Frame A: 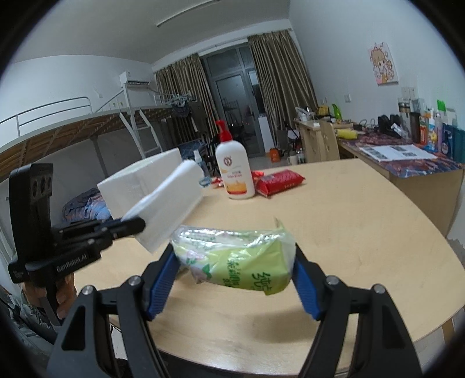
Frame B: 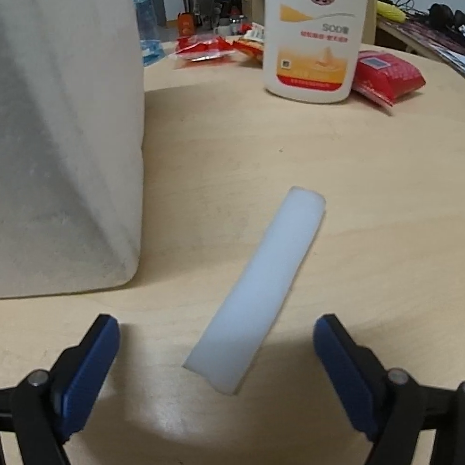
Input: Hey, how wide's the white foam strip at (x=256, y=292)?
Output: 2 cm
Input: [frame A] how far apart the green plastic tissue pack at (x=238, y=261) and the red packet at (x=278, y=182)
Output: 36 cm
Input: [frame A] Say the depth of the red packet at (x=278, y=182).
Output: 42 cm
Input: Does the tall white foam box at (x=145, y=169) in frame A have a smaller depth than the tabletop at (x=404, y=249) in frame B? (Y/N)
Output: N
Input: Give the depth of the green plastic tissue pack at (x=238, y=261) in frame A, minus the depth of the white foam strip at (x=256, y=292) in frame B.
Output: -4 cm
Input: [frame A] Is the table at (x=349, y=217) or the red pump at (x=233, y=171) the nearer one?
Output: the table
